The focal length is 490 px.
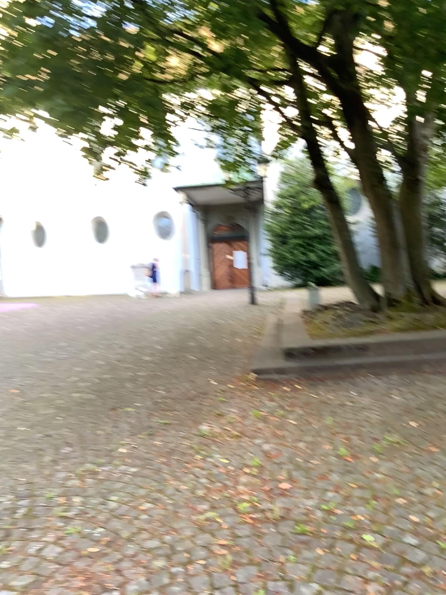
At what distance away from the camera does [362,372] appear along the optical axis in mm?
4957

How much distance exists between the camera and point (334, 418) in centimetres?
380

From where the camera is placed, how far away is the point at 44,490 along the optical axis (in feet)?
9.71

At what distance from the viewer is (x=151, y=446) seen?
3.53 meters

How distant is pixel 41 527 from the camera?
2.54 meters

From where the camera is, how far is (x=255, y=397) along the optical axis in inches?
180

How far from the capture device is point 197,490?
281 centimetres

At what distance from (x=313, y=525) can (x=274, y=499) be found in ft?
1.07

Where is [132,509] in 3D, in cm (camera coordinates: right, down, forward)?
(-48, 117, 265)

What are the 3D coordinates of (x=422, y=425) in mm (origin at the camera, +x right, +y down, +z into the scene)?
(1420, 950, 3492)

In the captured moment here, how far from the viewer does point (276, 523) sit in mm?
2393

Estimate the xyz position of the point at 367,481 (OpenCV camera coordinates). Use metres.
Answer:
(0.80, 1.05, 2.72)

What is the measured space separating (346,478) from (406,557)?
2.51 feet

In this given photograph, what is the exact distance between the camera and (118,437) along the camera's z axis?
3756 mm
